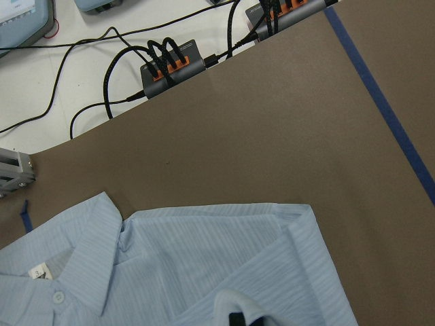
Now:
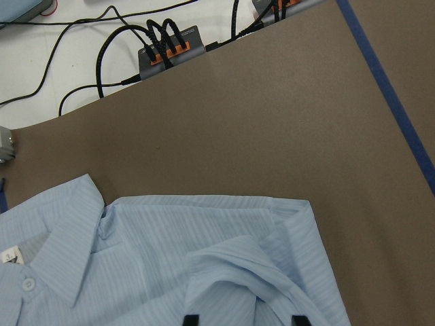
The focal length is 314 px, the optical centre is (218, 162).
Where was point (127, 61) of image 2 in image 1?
[130, 77]
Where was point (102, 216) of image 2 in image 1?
[121, 231]
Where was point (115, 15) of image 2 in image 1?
[116, 34]
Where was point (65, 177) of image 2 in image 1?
[83, 196]
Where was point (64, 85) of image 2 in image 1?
[72, 105]
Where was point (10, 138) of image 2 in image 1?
[29, 162]
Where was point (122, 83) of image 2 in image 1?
[127, 99]
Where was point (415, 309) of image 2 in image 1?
[414, 298]
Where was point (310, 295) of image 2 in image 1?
[317, 292]
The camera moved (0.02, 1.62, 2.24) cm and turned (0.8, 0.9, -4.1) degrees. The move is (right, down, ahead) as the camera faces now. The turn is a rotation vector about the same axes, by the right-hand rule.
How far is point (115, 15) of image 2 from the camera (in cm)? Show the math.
Same point in image 1: (116, 34)
Lens distortion: small
With the camera's turn undone = (116, 34) rotated by (-0.8, -0.9, 4.1) degrees = (120, 31)
Parallax in y = 31 - 15 = 16 px
Pixels from centre = 31 - 162 = -131 px
Depth = (focal length * move down - pixels from centre * move ahead) / parallax = (314 * 1.62 - (-131) * 2.24) / 16 = (508.68 - (-293.44)) / 16 = 802.12 / 16 = 50.1 cm
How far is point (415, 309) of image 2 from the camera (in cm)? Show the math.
Same point in image 1: (414, 298)
Lens distortion: small
With the camera's turn undone = (414, 298) rotated by (-0.8, -0.9, 4.1) degrees = (398, 315)
Parallax in x = 398 - 415 = -17 px
Pixels from centre = 398 - 218 = 180 px
Depth = (focal length * move right - pixels from centre * move ahead) / parallax = (314 * 0.02 - 180 * 2.24) / (-17) = (6.28 - 403.2) / (-17) = -396.92 / (-17) = 23.3 cm
